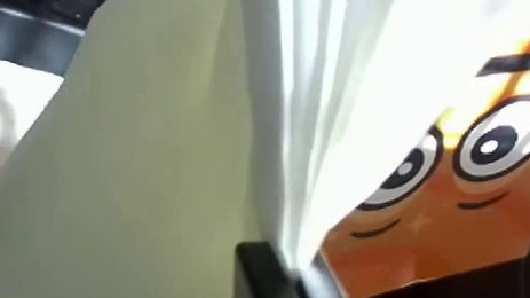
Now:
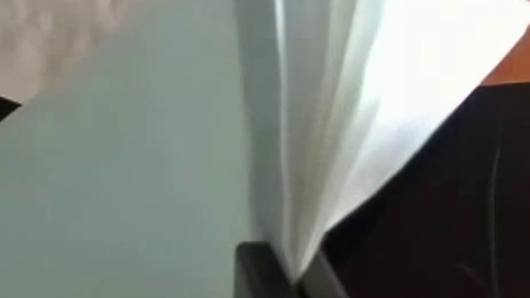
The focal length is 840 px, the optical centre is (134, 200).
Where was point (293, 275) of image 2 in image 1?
on the gripper
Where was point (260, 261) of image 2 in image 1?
on the gripper
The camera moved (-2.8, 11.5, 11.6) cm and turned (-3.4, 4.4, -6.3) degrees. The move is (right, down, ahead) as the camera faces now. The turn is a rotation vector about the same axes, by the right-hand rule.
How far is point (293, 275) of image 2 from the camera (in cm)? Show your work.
Same point in image 1: it moves with the camera, so can't triangulate
Depth by eye ≈ 15.1 cm
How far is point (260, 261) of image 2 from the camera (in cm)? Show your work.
Same point in image 1: it moves with the camera, so can't triangulate
Depth by eye ≈ 15.7 cm
